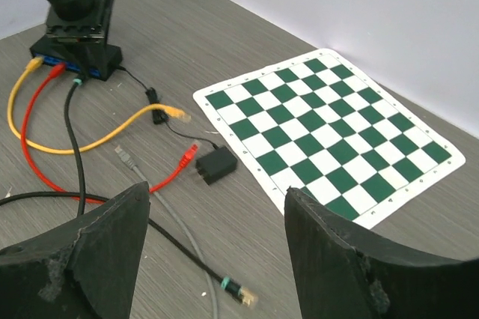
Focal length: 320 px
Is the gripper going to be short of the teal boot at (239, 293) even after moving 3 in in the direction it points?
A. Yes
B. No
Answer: B
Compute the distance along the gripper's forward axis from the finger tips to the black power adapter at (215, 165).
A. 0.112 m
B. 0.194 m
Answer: B
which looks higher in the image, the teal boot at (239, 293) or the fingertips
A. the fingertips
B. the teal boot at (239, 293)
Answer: A
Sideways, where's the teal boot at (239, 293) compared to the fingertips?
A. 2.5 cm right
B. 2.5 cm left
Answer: A
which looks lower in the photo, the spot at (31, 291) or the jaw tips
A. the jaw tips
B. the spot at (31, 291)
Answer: B
